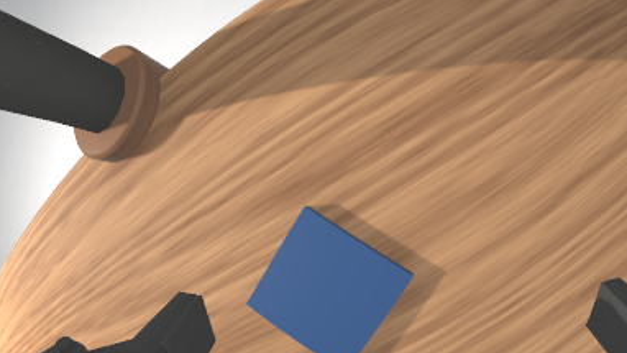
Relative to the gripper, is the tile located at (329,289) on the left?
yes
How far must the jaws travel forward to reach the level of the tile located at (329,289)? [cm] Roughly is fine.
approximately 8 cm
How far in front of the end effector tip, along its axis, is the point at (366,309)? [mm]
approximately 77 mm
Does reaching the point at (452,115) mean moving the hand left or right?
right
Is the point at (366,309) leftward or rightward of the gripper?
left
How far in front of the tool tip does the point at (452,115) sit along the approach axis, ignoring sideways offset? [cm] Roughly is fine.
approximately 12 cm
